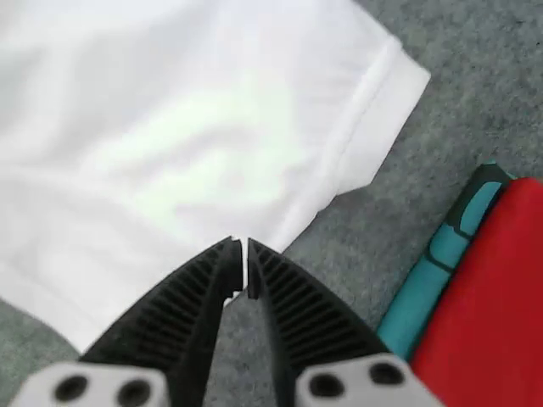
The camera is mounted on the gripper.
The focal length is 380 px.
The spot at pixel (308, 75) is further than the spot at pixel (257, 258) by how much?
Roughly 6.6 cm.
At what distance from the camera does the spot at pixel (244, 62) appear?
18.1 cm.
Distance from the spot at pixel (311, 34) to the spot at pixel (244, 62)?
I'd say 3.4 cm.
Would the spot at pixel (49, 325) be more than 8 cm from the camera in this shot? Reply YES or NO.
YES
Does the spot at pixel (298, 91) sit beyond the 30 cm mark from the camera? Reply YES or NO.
NO
